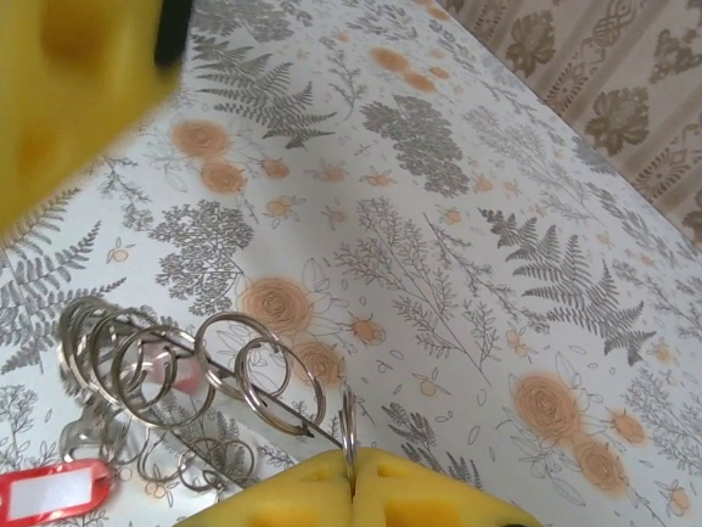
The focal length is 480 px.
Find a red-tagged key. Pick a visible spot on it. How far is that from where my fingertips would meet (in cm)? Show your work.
Where the fingertips would meet: pixel (351, 472), depth: about 9.3 cm
Red-tagged key: pixel (44, 493), depth: about 19.2 cm
Ahead = object depth - fingertip depth = 19.2 - 9.3 = 9.9 cm
Right of the fingertips: about -12.4 cm
Down from the fingertips: about 4.7 cm
Distance = sqrt(ahead^2 + right^2 + down^2) = sqrt(9.9^2 + (-12.4)^2 + 4.7^2) = 16.5 cm
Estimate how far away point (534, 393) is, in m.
0.289
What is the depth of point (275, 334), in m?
0.264
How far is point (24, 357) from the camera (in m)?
0.220
